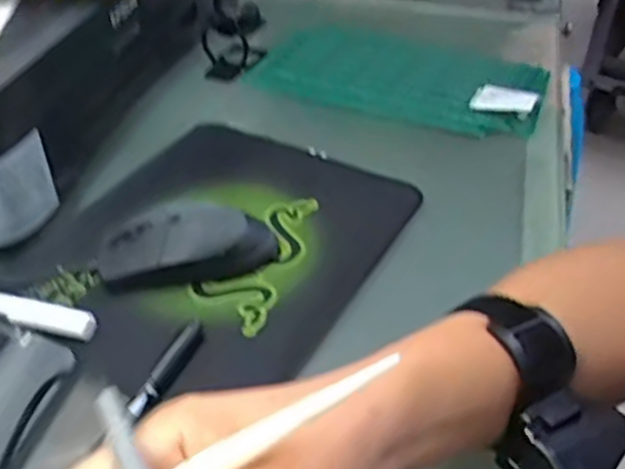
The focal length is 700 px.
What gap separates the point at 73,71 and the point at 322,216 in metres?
0.203

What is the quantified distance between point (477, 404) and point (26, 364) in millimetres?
246

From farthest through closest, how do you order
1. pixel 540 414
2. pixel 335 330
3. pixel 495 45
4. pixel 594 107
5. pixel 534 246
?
pixel 594 107 > pixel 495 45 > pixel 534 246 > pixel 335 330 > pixel 540 414

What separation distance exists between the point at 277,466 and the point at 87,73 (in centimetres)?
37.9

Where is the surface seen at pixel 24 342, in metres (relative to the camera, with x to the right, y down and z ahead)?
(-0.161, 0.060, 0.399)

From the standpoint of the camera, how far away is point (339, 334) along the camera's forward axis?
44.1 centimetres

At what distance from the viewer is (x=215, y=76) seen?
2.173ft

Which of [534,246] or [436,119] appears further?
[436,119]

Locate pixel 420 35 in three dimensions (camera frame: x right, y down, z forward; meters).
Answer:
(0.125, -0.230, 0.807)

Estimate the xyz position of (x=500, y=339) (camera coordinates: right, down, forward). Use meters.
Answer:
(0.083, 0.046, 0.310)

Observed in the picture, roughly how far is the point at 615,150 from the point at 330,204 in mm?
1244

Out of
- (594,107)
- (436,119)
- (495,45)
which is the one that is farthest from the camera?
(594,107)

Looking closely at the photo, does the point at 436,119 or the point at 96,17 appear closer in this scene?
the point at 96,17

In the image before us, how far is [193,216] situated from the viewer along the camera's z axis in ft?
1.467

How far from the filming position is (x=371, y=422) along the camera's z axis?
0.838 ft

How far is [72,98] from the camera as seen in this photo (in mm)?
501

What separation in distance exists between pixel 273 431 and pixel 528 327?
14.6 cm

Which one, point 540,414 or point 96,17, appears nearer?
point 540,414

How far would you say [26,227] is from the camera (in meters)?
0.474

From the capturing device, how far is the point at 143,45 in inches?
24.61

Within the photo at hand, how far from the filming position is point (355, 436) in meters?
0.247

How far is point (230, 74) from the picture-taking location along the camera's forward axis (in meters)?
0.664

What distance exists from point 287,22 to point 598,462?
0.720m
